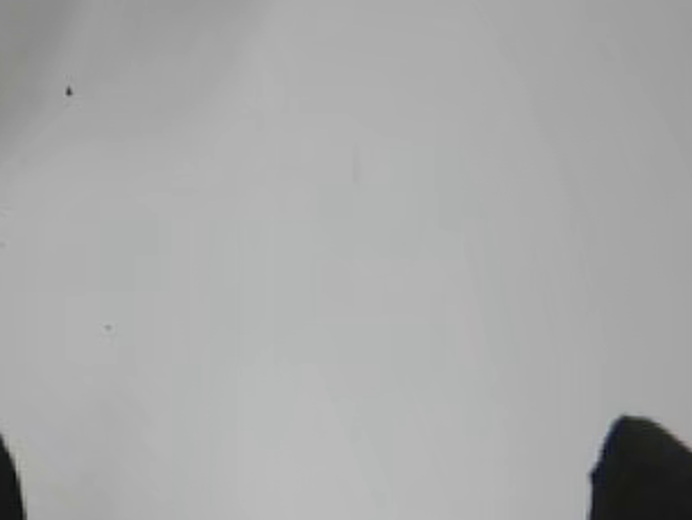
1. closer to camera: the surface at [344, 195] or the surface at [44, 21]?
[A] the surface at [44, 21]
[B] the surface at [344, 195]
B
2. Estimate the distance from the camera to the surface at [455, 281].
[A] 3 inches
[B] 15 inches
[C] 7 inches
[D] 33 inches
B
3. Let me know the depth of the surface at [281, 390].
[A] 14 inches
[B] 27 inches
A
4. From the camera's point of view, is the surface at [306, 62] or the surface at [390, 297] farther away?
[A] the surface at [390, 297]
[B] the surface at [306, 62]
B
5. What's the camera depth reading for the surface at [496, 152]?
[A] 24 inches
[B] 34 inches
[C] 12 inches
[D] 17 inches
D
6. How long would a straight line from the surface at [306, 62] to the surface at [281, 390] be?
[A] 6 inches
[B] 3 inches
A
